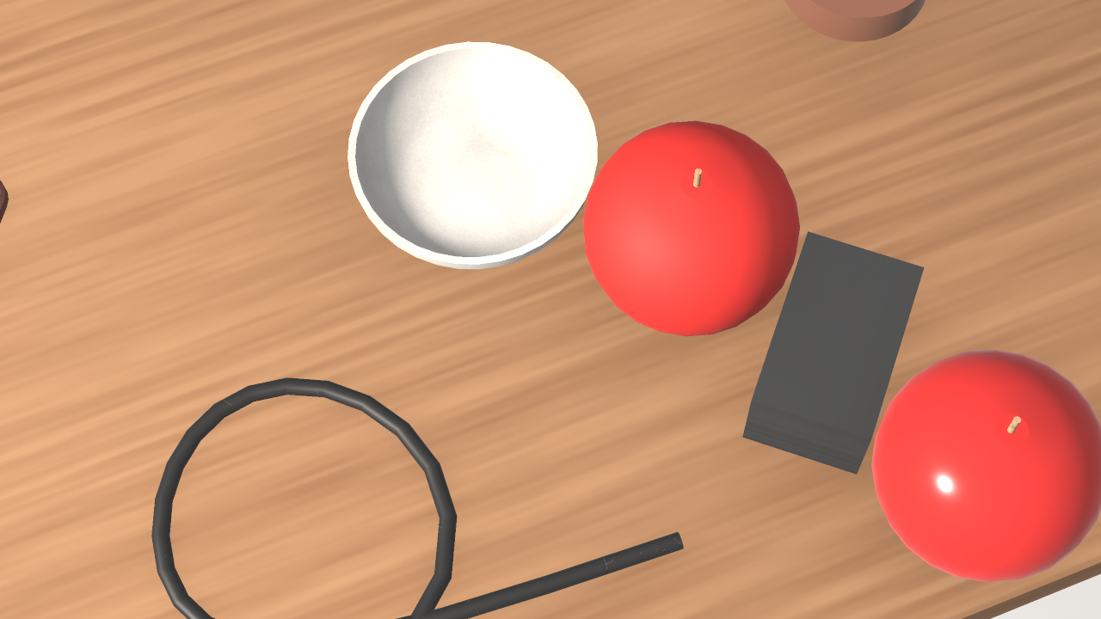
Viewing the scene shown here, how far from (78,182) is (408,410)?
0.168 meters

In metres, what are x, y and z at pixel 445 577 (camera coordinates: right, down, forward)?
(-0.039, 0.099, 0.737)

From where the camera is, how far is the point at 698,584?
74.2cm

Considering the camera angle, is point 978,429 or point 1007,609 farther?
point 1007,609

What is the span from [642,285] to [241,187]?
0.596 feet

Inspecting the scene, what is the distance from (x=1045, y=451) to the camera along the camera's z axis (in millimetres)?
682

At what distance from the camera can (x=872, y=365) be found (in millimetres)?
732

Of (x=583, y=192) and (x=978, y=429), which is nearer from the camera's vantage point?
(x=978, y=429)

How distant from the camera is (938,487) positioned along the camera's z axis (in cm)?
68.6

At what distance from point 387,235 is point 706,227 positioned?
0.417 feet

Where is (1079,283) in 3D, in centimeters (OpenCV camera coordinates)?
(20.9, -1.0, 78.8)

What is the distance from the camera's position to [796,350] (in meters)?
0.734

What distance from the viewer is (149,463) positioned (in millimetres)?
762

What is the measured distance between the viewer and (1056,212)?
2.624ft

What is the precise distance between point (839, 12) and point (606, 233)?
6.19 inches

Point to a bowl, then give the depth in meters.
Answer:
(472, 155), 0.808 meters

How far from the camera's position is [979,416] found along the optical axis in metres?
0.687

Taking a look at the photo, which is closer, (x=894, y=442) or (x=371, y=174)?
(x=894, y=442)
